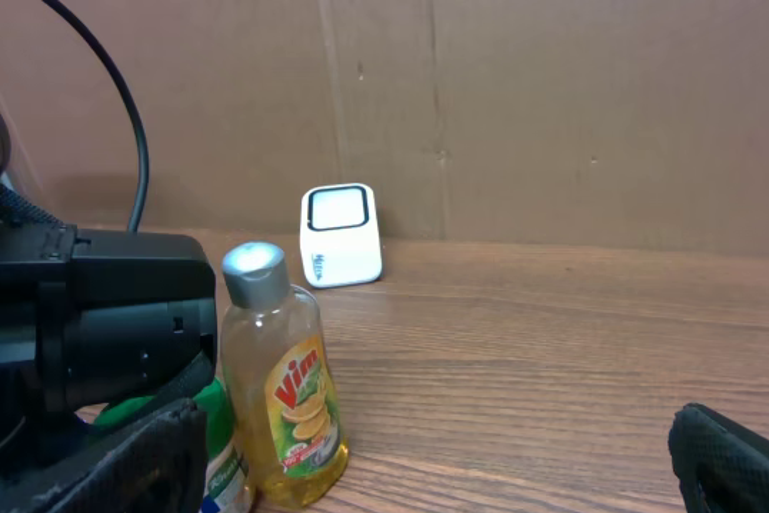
[INFO] tool tip to the yellow bottle seen at (272, 345): 6.9 inches
[INFO] the label seen at (300, 395) sideways correction: 3.3 inches left
